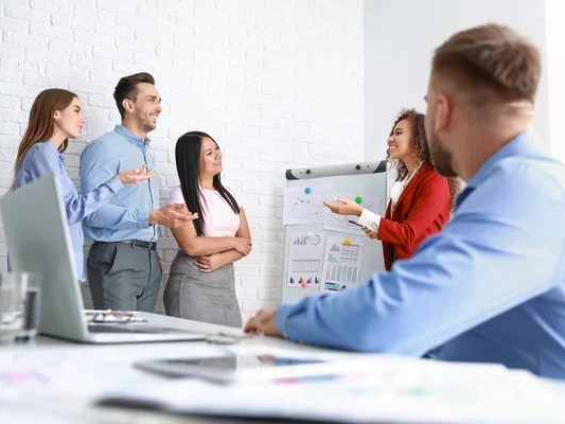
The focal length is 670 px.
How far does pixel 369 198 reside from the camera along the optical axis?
4.14m

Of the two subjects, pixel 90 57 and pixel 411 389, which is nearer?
pixel 411 389

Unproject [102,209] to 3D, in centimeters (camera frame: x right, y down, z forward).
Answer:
(-97, -1, 362)

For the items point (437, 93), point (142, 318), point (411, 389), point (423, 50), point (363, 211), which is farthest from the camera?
point (423, 50)

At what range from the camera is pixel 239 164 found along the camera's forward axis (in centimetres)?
469

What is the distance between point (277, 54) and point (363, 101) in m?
0.81

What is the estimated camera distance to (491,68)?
48.3 inches

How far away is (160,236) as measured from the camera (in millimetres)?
4363

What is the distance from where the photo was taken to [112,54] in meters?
4.31

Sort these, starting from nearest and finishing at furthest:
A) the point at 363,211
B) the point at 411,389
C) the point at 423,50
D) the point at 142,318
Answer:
the point at 411,389 → the point at 142,318 → the point at 363,211 → the point at 423,50

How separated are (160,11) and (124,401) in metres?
4.24

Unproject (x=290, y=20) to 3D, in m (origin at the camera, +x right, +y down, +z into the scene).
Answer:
(0.06, -1.43, 5.00)

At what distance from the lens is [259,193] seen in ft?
15.6

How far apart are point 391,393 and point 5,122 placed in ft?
12.5

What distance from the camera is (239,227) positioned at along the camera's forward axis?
13.8 feet

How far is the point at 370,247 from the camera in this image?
408 cm

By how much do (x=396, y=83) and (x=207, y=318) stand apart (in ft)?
7.37

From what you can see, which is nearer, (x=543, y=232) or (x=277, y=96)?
(x=543, y=232)

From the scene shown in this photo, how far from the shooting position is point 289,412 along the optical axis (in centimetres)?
58

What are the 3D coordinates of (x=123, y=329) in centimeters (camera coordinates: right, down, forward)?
(-35, 25, 146)

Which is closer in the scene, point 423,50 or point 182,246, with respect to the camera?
point 182,246

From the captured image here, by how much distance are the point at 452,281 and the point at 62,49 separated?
12.2 feet

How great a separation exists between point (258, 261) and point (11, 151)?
178cm
